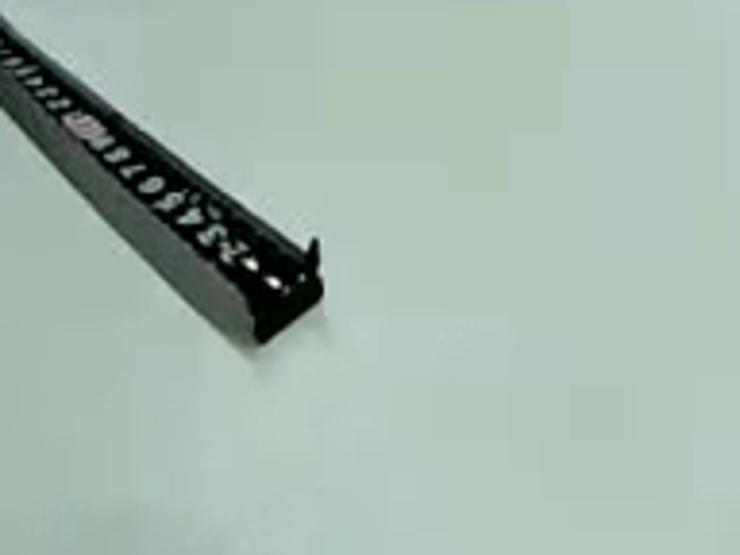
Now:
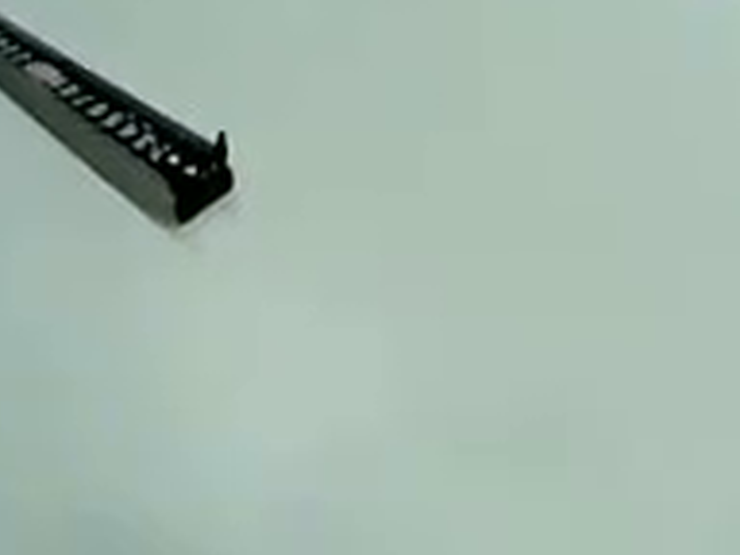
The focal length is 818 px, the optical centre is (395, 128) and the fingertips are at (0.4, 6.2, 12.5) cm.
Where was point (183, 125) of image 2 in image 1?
[212, 182]
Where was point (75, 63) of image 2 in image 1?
[108, 104]
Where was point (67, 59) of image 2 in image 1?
[100, 98]
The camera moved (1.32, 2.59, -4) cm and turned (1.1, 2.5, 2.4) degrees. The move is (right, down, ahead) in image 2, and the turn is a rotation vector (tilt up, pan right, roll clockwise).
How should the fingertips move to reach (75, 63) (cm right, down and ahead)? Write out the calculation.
Match in image 1: (108, 104)
Lens distortion: significant, but it mostly cancels in the depth
Corrected for the turn = (108, 104) rotated by (-1.1, -2.5, -2.4) degrees = (67, 132)
Disparity in y = 132 - 63 = 69 px
Pixels from centre = 132 - 128 = 4 px
Depth = (focal length * move down - pixels from centre * move ahead) / disparity = (818 * 2.59 - 4 * (-4)) / 69 = (2118.62 - (-16)) / 69 = 2134.62 / 69 = 30.9 cm
Right of the camera ~ -12.8 cm
Down from the camera ~ -2.6 cm
From the fingertips = (right, down, depth) - fingertips = (-12.8, -2.6, 30.9) - (0.4, 6.2, 12.5) = (-13.2, -8.8, 18.4) cm
Would the fingertips close on that exact spot? no
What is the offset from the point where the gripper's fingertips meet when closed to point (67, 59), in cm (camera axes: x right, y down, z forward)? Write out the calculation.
Match in image 1: (100, 98)
Lens distortion: significant, but it mostly cancels in the depth
Corrected for the turn = (100, 98) rotated by (-1.1, -2.5, -2.4) degrees = (58, 127)
Disparity in y = 127 - 59 = 68 px
Pixels from centre = 127 - 128 = -1 px
Depth = (focal length * move down - pixels from centre * move ahead) / disparity = (818 * 2.59 - (-1) * (-4)) / 68 = (2118.62 - 4) / 68 = 2114.62 / 68 = 31.1 cm
Right of the camera ~ -13.3 cm
Down from the camera ~ -2.8 cm
From the fingertips = (right, down, depth) - fingertips = (-13.3, -2.8, 31.1) - (0.4, 6.2, 12.5) = (-13.7, -9.0, 18.6) cm
Would the fingertips close on that exact spot? no
